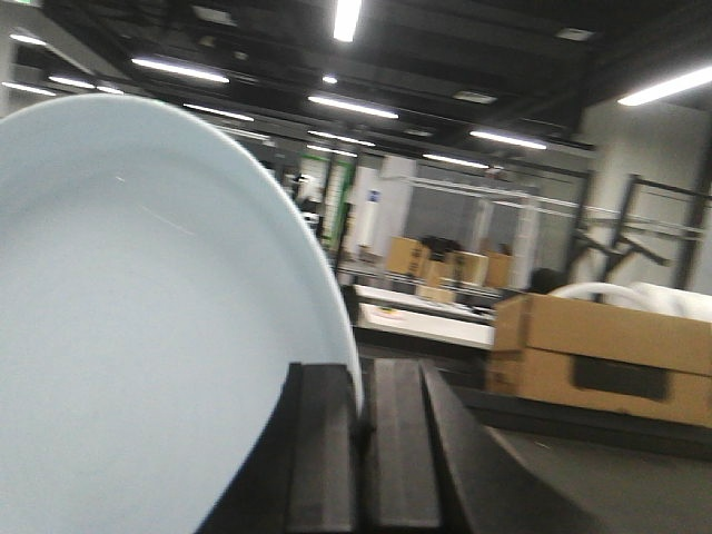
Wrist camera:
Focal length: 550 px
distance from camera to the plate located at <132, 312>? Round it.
approximately 17 cm

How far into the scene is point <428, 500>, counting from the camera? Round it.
approximately 8 cm

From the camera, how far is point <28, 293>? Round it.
approximately 18 cm

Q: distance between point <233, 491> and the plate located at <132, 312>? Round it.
approximately 11 cm

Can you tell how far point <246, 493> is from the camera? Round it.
approximately 7 cm

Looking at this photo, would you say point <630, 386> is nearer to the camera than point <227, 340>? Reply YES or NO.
NO

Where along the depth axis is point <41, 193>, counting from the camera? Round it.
approximately 18 cm

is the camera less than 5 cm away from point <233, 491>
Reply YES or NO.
NO

